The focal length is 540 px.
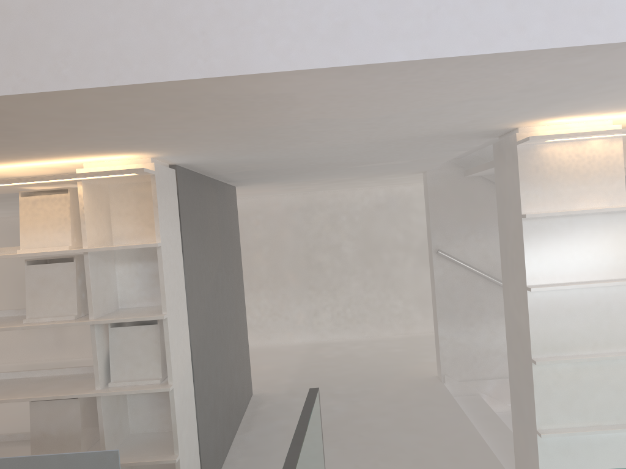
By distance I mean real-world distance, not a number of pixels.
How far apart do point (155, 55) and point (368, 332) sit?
18.7 feet

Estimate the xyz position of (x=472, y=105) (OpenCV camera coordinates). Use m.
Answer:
(0.55, -0.44, 1.86)

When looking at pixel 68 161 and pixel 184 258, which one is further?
pixel 184 258

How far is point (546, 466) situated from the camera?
2474mm

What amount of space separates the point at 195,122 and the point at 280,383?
3675mm

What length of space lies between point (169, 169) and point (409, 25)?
5.72ft

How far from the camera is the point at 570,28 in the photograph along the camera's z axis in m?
1.24

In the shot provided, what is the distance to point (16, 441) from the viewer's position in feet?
9.33

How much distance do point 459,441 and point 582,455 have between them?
1079 millimetres

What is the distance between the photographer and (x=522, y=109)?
2.00 metres

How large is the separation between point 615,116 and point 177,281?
2.16m

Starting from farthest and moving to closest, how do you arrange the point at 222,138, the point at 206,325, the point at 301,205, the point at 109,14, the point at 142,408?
1. the point at 301,205
2. the point at 206,325
3. the point at 142,408
4. the point at 222,138
5. the point at 109,14

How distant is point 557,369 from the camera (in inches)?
96.9

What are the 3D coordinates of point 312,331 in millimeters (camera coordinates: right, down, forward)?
(-11, 1196, 6651)

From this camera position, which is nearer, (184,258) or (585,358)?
(585,358)

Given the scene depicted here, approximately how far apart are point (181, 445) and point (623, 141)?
102 inches

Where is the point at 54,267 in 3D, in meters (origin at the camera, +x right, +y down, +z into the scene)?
(-1.23, 0.16, 2.58)

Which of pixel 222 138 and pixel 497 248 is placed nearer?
pixel 222 138

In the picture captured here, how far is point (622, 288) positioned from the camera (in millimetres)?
2444

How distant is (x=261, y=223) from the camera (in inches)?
261

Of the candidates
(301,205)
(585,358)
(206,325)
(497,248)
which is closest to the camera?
(585,358)

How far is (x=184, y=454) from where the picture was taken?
2587mm

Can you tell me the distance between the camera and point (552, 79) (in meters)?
1.56
